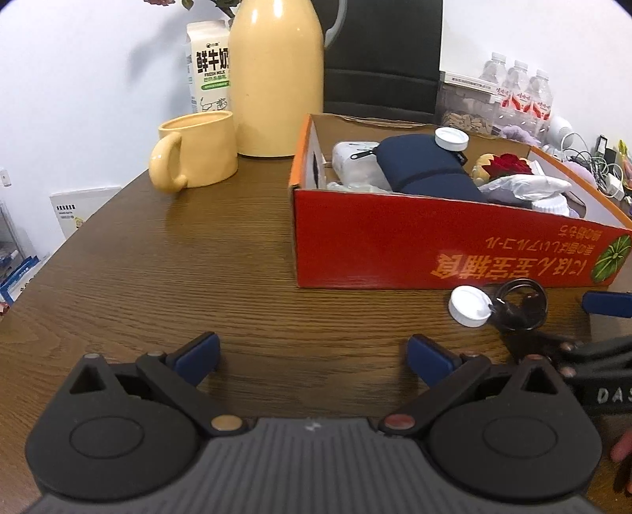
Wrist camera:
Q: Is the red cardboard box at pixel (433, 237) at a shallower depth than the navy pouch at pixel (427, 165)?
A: Yes.
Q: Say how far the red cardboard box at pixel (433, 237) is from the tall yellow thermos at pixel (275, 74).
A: Straight line: 0.304 m.
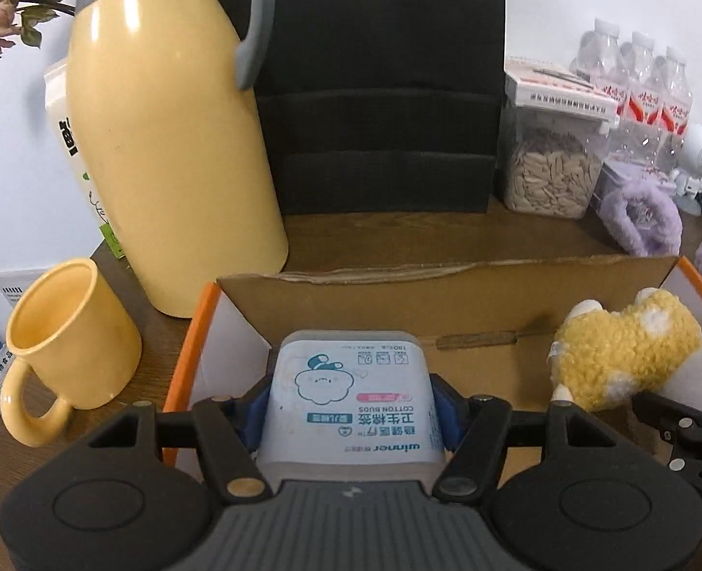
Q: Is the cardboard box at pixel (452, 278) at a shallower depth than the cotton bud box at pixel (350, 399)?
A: No.
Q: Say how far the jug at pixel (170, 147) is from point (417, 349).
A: Straight line: 0.180 m.
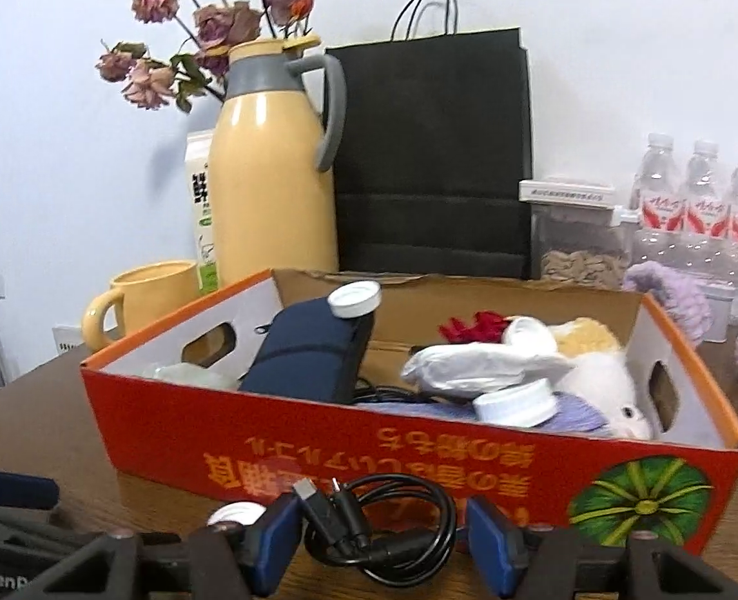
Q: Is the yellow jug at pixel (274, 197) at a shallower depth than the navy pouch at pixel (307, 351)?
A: No.
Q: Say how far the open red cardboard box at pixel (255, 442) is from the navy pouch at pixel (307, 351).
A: Straight line: 0.071 m.
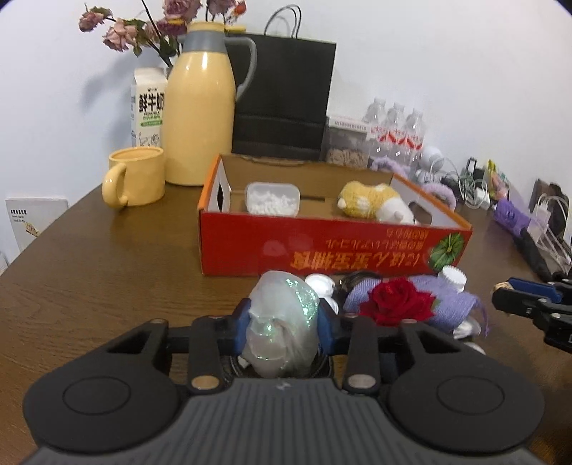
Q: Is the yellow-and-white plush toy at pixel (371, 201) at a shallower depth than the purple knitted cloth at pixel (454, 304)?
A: No.
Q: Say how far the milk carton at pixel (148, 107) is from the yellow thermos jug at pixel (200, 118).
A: Straight line: 0.164 m.
